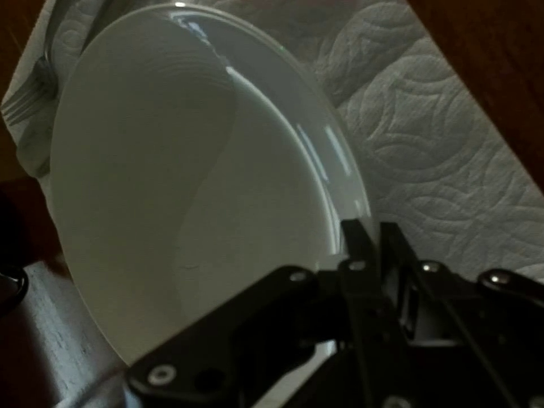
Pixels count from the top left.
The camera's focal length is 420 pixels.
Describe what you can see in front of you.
A shiny white plate lies on a patterned paper towel, with a fork beside it at the upper left. Your black gripper reaches in from the bottom, with its jaws at the plate's rim. Dark reddish-brown wood shows at the corners, and the scene is dimly lit.

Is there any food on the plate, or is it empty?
The plate is empty.

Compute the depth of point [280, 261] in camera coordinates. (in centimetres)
Depth: 20.8 centimetres.

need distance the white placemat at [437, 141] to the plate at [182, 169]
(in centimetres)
~13.0 centimetres

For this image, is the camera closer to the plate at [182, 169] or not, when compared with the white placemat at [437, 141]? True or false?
False

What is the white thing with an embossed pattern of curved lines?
A paper towel

